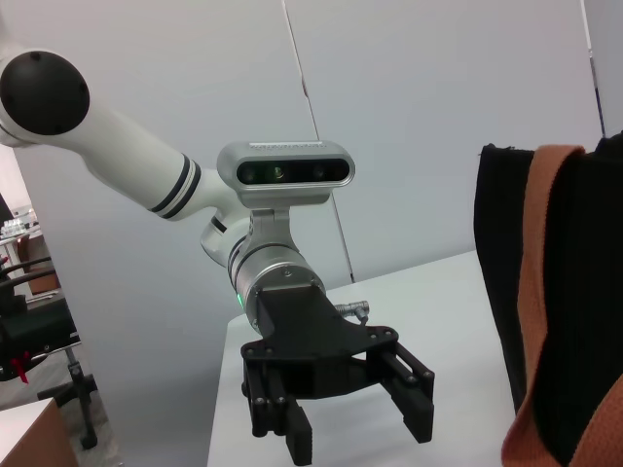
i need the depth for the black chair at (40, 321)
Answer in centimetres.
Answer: 216.9 cm
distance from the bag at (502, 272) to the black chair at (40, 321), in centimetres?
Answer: 217.9 cm
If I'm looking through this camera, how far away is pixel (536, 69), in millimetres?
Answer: 839 mm
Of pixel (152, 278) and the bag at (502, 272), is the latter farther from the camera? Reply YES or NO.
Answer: NO
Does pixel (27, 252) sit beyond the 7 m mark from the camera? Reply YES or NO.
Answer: NO
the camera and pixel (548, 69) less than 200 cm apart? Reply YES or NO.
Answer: YES
